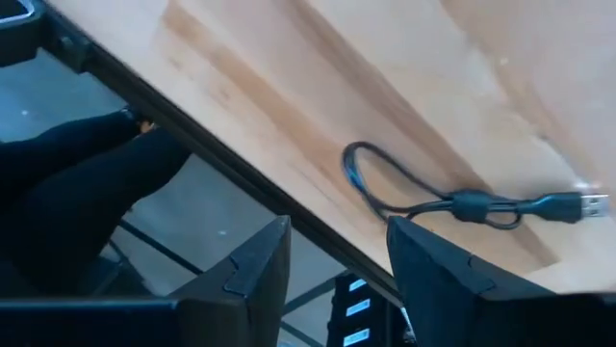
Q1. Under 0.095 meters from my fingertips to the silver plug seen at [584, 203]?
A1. Nope

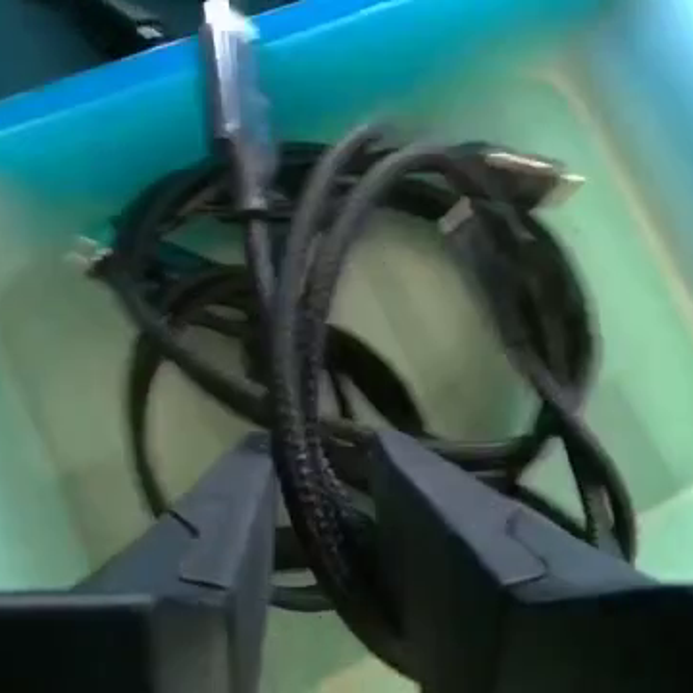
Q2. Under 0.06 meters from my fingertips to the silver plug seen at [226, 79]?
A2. Nope

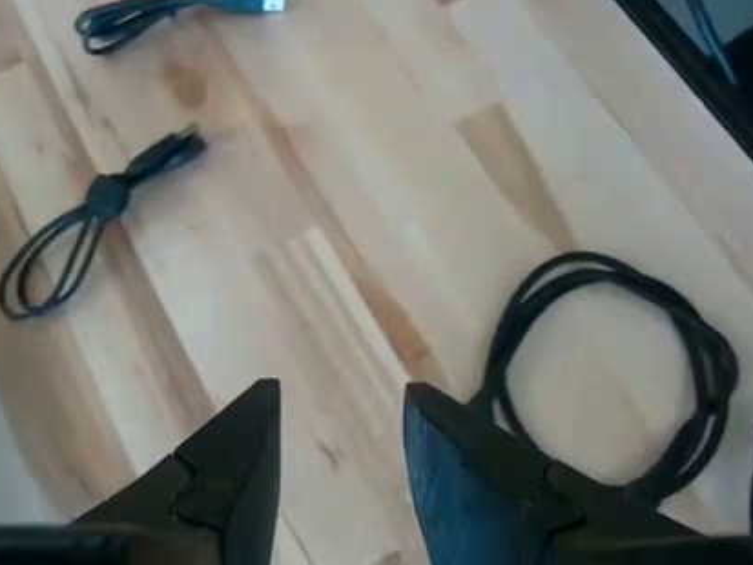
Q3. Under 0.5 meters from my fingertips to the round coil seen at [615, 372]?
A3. Yep

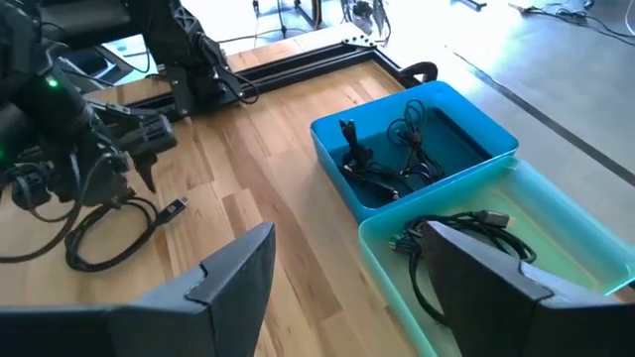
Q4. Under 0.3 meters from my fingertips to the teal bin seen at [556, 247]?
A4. Nope

